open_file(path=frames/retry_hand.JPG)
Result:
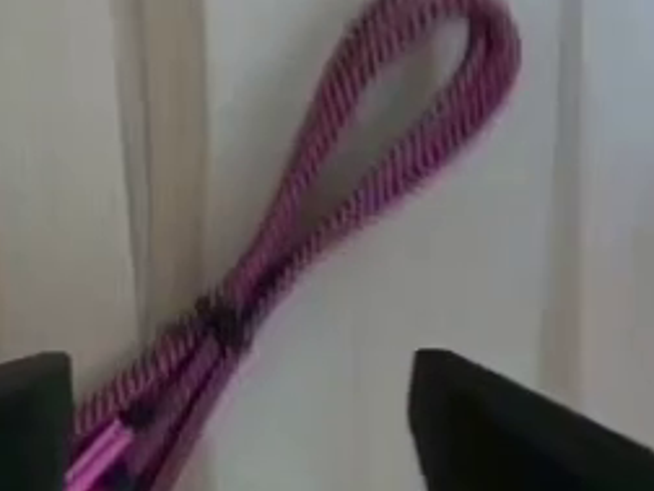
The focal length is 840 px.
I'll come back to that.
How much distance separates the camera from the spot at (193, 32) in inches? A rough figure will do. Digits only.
6
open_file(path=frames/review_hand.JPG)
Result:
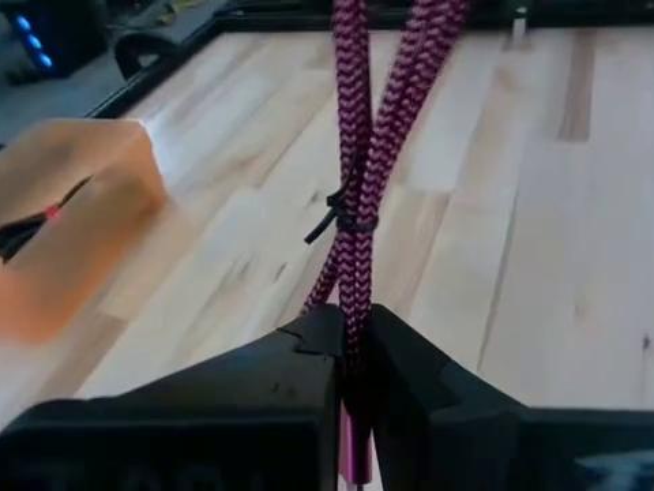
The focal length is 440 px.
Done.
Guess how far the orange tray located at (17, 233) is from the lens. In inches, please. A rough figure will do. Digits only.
13
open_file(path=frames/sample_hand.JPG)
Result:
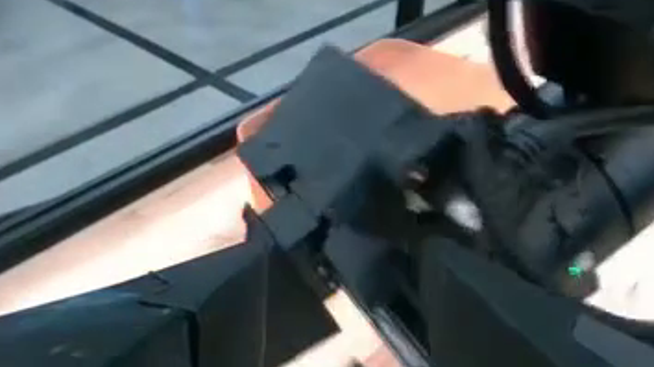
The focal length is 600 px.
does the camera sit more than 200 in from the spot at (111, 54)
Nope
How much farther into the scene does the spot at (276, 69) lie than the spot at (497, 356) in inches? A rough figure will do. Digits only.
95
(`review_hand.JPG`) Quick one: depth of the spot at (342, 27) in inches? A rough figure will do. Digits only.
3
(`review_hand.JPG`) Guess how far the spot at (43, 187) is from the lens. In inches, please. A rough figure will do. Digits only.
15
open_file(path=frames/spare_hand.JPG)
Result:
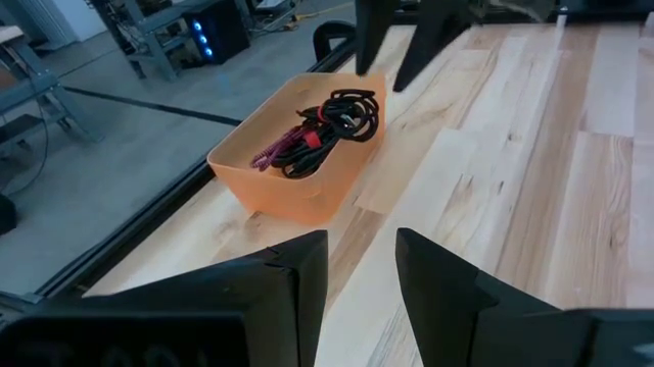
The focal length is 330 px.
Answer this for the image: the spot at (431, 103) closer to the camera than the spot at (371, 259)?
Nope
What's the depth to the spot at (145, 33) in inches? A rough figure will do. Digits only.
119
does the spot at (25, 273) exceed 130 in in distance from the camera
Nope
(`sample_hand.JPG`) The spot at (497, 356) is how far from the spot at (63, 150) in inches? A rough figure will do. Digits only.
84
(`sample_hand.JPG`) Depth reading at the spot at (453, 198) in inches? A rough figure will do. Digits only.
6
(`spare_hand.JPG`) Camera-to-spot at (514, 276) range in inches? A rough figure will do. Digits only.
10
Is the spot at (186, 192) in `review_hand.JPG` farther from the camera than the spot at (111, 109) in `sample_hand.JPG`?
Nope
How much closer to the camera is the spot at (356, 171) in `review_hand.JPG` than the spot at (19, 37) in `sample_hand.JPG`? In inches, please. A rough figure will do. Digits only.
104
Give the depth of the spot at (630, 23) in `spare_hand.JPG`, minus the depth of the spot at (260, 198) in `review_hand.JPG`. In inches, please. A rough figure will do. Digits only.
4
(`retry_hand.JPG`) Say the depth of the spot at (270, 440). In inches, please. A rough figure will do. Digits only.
7
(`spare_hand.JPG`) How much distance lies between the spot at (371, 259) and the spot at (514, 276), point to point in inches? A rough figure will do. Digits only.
4
